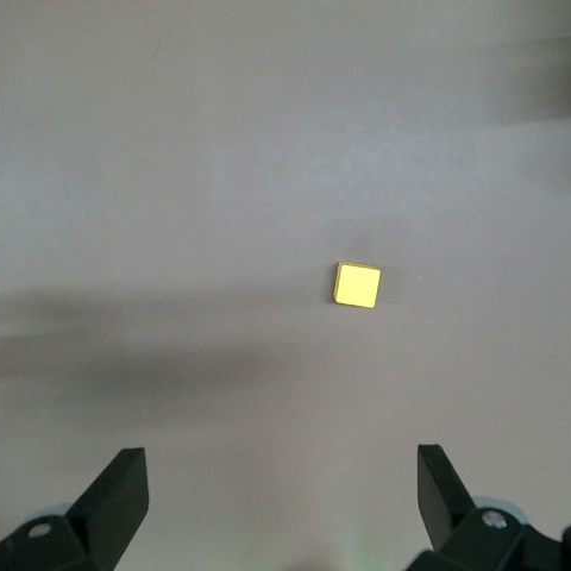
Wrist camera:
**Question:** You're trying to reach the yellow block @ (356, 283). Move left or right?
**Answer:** It's right for the yellow block @ (356, 283).

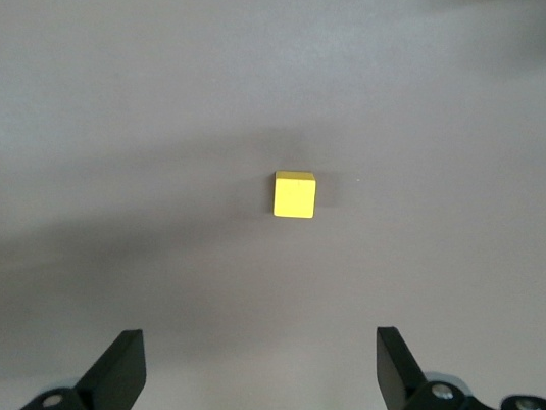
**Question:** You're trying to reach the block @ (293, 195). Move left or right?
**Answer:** It's right for the block @ (293, 195).

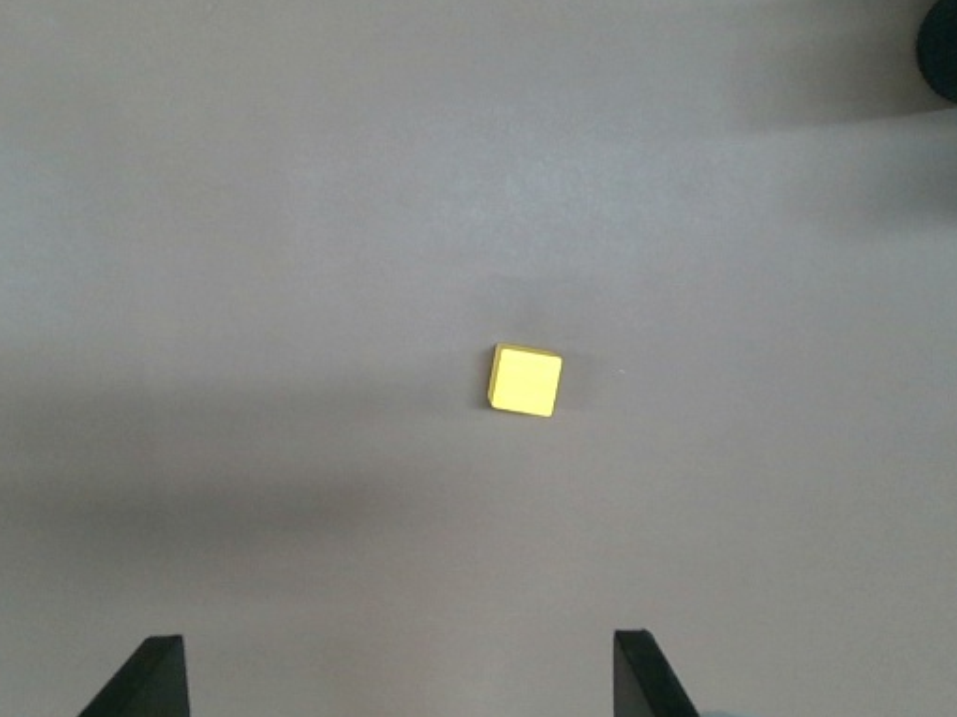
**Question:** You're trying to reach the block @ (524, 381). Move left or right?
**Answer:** It's right for the block @ (524, 381).

